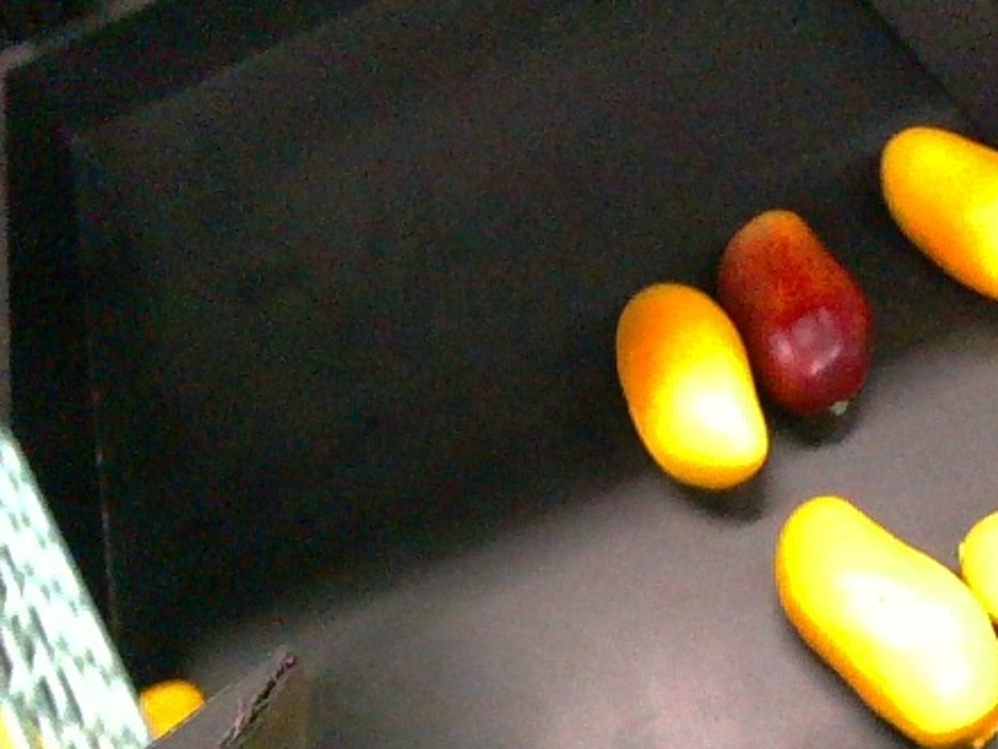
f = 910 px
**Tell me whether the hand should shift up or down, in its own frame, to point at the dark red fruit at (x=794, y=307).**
Down.

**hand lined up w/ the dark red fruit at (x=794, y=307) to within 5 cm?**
No.

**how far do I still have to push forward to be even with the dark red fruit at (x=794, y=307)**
Approximately 34.0 cm.

